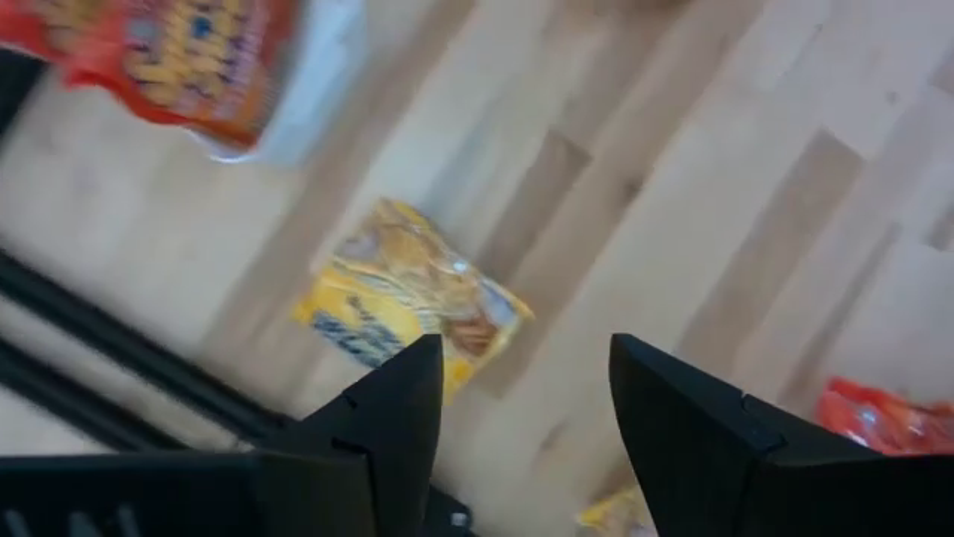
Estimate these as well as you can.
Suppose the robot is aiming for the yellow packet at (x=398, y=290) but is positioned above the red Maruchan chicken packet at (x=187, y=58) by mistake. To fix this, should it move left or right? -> right
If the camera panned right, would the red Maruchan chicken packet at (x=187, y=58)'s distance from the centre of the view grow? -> yes
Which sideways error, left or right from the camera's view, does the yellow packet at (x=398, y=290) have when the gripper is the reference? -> left
